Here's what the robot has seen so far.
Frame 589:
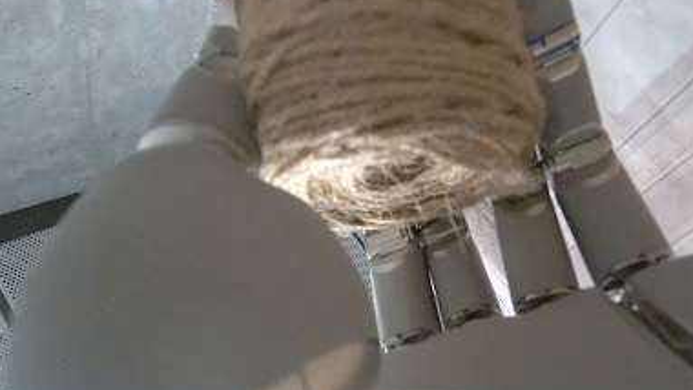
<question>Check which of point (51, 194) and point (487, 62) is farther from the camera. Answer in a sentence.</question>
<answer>Of point (51, 194) and point (487, 62), the camera is farther from point (51, 194).</answer>
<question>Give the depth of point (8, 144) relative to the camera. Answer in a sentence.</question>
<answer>Point (8, 144) is at a depth of 108.3 centimetres.</answer>
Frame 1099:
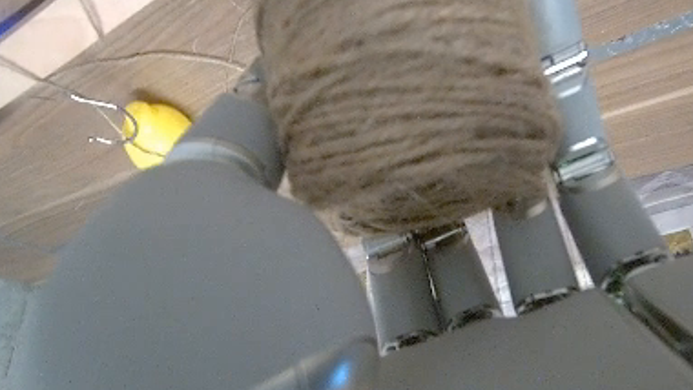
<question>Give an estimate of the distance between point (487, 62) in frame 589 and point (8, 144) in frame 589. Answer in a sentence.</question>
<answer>The vector from point (487, 62) in frame 589 to point (8, 144) in frame 589 has a length of 129.6 centimetres.</answer>
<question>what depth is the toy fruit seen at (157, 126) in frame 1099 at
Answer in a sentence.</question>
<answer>Measured from the camera, the toy fruit seen at (157, 126) in frame 1099 is 37.6 centimetres away.</answer>
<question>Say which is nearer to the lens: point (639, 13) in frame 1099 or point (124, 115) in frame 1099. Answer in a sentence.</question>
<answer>Comparing how far point (639, 13) in frame 1099 and point (124, 115) in frame 1099 are from the camera, the nearer is point (639, 13) in frame 1099.</answer>
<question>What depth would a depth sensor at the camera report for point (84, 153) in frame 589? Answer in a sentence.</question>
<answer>The distance between the camera and point (84, 153) in frame 589 comes out to 123.9 centimetres.</answer>
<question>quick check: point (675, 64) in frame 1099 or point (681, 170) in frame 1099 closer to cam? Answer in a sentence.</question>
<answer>The nearer to the camera, of point (675, 64) in frame 1099 and point (681, 170) in frame 1099, is point (675, 64) in frame 1099.</answer>
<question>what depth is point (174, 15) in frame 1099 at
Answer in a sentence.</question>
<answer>Point (174, 15) in frame 1099 is at a depth of 32.0 centimetres.</answer>
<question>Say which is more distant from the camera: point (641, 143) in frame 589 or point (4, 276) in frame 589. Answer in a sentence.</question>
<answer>As for point (641, 143) in frame 589 and point (4, 276) in frame 589, the farther away is point (4, 276) in frame 589.</answer>
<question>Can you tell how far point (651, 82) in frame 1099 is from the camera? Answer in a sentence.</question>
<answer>In camera coordinates, point (651, 82) in frame 1099 has a depth of 36.1 centimetres.</answer>
